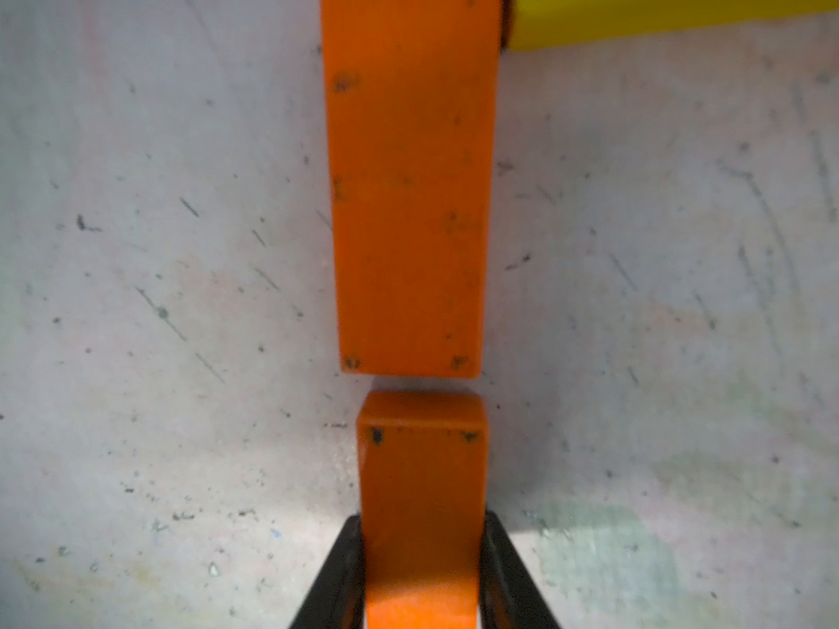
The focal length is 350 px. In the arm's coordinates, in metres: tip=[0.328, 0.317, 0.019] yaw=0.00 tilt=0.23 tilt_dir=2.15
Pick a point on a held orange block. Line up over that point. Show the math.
Held orange block: at (422, 478)
Spot straight below the gripper: (415, 528)
Offset right in the image ≈ 0.003 m
Offset up in the image ≈ 0.022 m
Image right, in the arm's axes = (cos(yaw), sin(yaw)) = (cos(0.00), sin(0.00)) = (1.000, 0.000)
Image up, in the arm's axes = (-sin(yaw), cos(yaw)) = (0.000, 1.000)
Move = offset right × image right + offset up × image up = 0.003 × (1.000, 0.000) + 0.022 × (0.000, 1.000) = (0.003, 0.022) m
Goal = tip + move = (0.328, 0.317) + (0.003, 0.022) = (0.331, 0.339) m
Distance to move = √(0.003² + 0.022²) = 0.022 m
Lined up already (within 0.02 m)? 0.022 ≥ 0.02, so no
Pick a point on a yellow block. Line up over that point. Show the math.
Yellow block: at (667, 22)
Spot straight below the gripper: (415, 528)
Offset right in the image ≈ 0.044 m
Offset up in the image ≈ 0.105 m
Image right, in the arm's axes = (cos(yaw), sin(yaw)) = (cos(0.00), sin(0.00)) = (1.000, 0.000)
Image up, in the arm's axes = (-sin(yaw), cos(yaw)) = (0.000, 1.000)
Move = offset right × image right + offset up × image up = 0.044 × (1.000, 0.000) + 0.105 × (0.000, 1.000) = (0.044, 0.105) m
Goal = tip + move = (0.328, 0.317) + (0.044, 0.105) = (0.372, 0.422) m
Distance to move = √(0.044² + 0.105²) = 0.114 m
Lined up already (within 0.02 m)? 0.114 ≥ 0.02, so no
